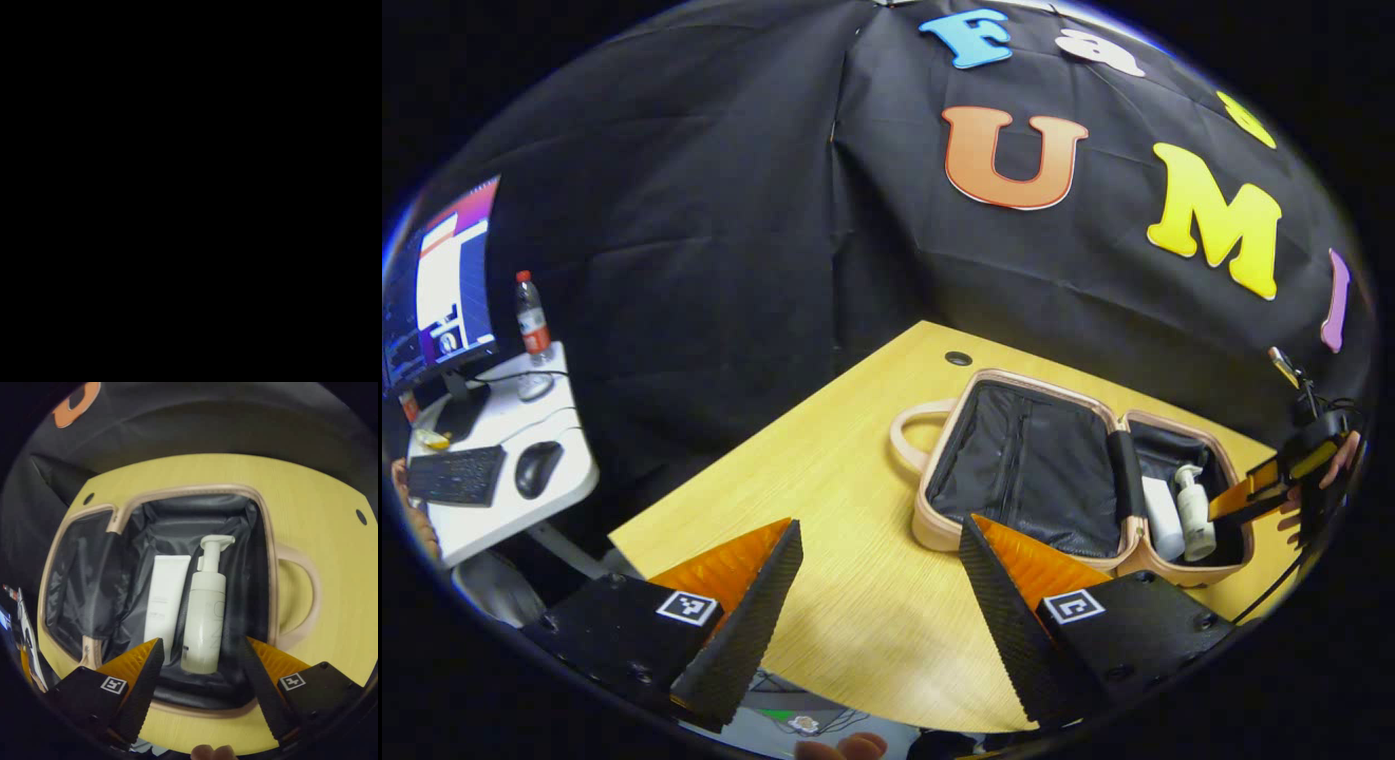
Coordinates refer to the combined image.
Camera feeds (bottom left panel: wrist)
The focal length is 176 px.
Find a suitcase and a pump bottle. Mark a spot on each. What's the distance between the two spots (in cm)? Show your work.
Suitcase: at (269, 582), depth ≈ 16.5 cm
Pump bottle: at (205, 615), depth ≈ 17.6 cm
Difference in the image plane ≈ 7.6 cm
Depth difference = 17.6 − 16.5 = 1.1 cm
Total distance = √(difference in the image plane² + depth difference²) = √(7.6² + 1.1²) = 7.7 cm
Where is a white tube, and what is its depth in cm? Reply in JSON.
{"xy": [165, 599], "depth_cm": 22.6}
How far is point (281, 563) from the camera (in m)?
0.256
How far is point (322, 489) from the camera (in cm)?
31.4
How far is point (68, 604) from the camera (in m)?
0.253
